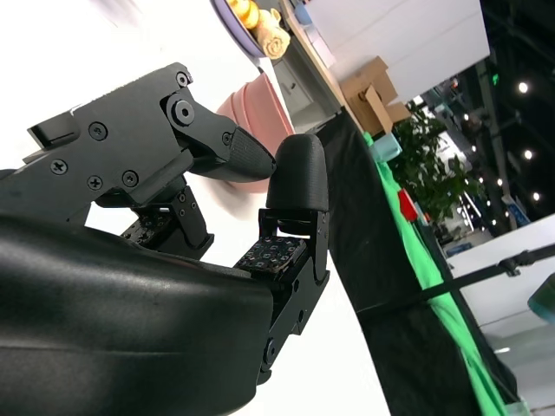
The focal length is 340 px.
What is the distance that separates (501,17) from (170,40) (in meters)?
4.145

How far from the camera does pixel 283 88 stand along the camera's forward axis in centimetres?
197.1

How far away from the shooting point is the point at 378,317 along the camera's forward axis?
0.811m

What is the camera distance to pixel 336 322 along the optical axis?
0.464m

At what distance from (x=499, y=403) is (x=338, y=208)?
59.6 cm

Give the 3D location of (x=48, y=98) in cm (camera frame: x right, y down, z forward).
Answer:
(-15.7, -7.6, 23.0)

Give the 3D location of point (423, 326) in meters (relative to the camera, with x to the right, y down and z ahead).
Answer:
(0.328, 0.265, 0.775)

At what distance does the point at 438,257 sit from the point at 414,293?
1.536 feet

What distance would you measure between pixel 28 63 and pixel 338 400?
0.397 meters

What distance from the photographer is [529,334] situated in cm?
131.8

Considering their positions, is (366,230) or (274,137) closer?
(274,137)

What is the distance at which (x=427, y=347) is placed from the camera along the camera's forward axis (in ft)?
2.509

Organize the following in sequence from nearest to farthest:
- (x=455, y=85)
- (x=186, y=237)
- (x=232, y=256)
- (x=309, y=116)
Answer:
(x=186, y=237) < (x=232, y=256) < (x=309, y=116) < (x=455, y=85)

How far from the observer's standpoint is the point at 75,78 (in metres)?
0.264

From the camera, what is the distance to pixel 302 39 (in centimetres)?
177.6

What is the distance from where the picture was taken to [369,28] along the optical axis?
2.102m

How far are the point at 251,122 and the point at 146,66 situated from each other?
0.456ft

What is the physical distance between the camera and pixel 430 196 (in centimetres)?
332.2

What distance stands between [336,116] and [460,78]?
3.173 meters

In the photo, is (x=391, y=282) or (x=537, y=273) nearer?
(x=391, y=282)

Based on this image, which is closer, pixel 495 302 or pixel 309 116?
pixel 495 302

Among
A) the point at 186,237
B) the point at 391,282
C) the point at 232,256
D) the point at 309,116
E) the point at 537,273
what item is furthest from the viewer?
the point at 309,116

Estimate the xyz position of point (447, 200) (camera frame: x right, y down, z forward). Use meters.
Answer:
(1.620, -0.093, 3.302)
